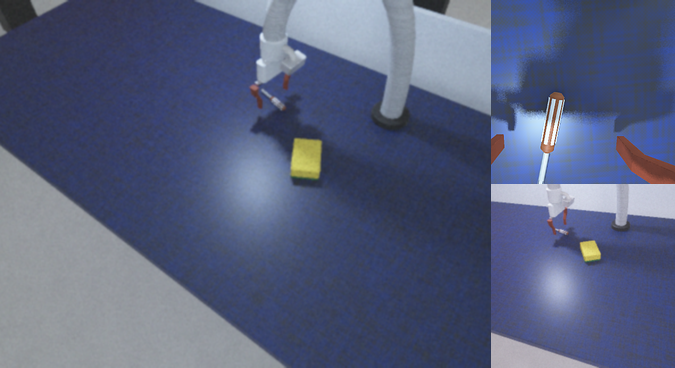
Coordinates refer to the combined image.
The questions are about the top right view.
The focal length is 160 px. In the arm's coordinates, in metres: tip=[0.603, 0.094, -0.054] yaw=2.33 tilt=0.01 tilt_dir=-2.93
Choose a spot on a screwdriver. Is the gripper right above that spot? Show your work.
Screwdriver: pixel (550, 132)
Spot straight below the gripper: (560, 131)
Gap right in the image ≈ -0.009 m
Gap up in the image ≈ 0.005 m
Image right, in the arm's axes = (cos(yaw), sin(yaw)) = (cos(2.33), sin(2.33)) = (-0.688, 0.725)
Image up, in the arm's axes = (-sin(yaw), cos(yaw)) = (-0.725, -0.688)
Move = gap right × image right + gap up × image up = -0.009 × (-0.688, 0.725) + 0.005 × (-0.725, -0.688) = (0.003, -0.010) m
Goal = tip + move = (0.603, 0.094) + (0.003, -0.010) = (0.606, 0.084) m
Length of the move = √(0.003² + (-0.010)²) = 0.010 m
Lined up (within 0.02 m)? 0.010 < 0.02, so yes
